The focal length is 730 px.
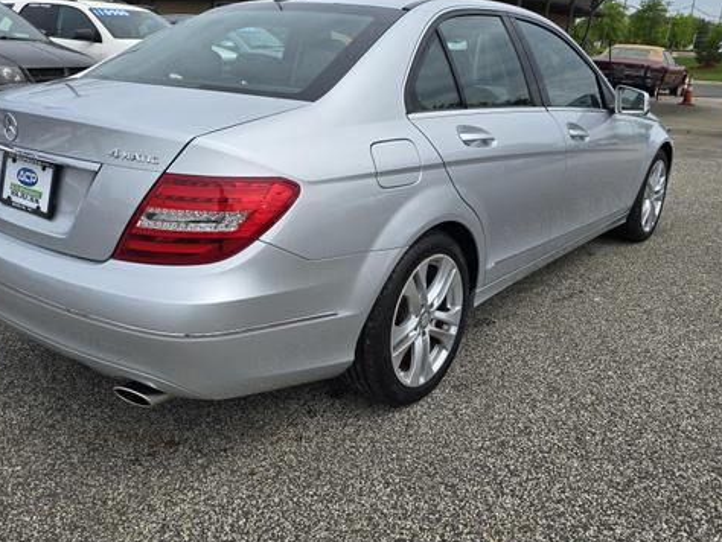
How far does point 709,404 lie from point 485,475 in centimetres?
113

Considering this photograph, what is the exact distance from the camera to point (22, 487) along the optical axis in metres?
2.21

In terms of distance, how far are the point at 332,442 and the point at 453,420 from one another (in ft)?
1.57

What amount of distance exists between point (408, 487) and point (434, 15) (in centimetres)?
179

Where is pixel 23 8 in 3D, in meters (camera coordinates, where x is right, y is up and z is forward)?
(-4.91, 3.83, 10.23)

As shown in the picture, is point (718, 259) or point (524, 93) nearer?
point (524, 93)

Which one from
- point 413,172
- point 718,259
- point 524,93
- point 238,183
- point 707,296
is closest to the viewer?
point 238,183

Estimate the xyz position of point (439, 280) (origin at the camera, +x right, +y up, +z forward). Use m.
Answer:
(0.30, -0.04, 2.81)

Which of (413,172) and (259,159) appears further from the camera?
(413,172)

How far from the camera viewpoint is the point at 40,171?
2.25 meters

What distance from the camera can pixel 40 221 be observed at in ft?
7.36

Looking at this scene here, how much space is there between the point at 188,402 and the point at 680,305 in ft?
9.01

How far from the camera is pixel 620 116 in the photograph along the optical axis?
436 centimetres

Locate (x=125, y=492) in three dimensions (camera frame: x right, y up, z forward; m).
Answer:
(-0.73, -0.68, 2.23)

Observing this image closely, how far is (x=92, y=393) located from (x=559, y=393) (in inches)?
72.8

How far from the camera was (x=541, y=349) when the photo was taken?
11.1 feet

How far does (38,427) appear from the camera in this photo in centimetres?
253

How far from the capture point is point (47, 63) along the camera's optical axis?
7.26 m

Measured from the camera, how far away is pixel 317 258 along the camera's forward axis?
2164 mm

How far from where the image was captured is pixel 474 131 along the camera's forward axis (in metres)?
2.86

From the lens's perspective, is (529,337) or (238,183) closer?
(238,183)

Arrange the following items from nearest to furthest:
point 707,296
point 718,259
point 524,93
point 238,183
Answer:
point 238,183
point 524,93
point 707,296
point 718,259

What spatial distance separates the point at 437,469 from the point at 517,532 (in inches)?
13.9
